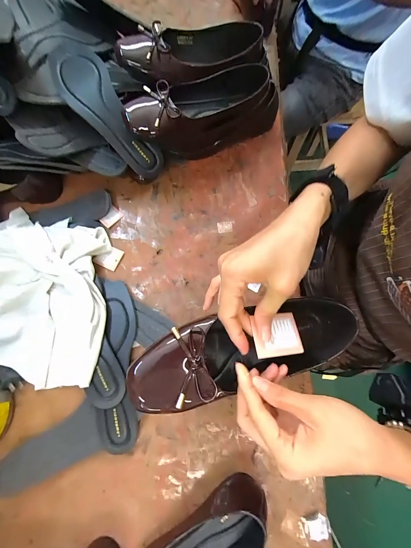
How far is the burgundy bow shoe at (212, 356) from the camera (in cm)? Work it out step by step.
Edges: (127, 386), (353, 313)
Physical size across the line of sight: about 26.3 cm
Apparent size = sqrt((353 - 127)^2 + (386 - 313)^2) = 237 px
Focal length: about 240 px
Distance = focal length * physical size / apparent size = 240 * 26.3 / 237 = 26.6 cm
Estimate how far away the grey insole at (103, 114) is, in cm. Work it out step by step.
Edges: (60, 45), (147, 180)
Physical size across the line of sight: about 26.0 cm
Apparent size = sqrt((147 - 60)^2 + (180 - 45)^2) = 161 px
Distance = focal length * physical size / apparent size = 240 * 26.0 / 161 = 38.8 cm
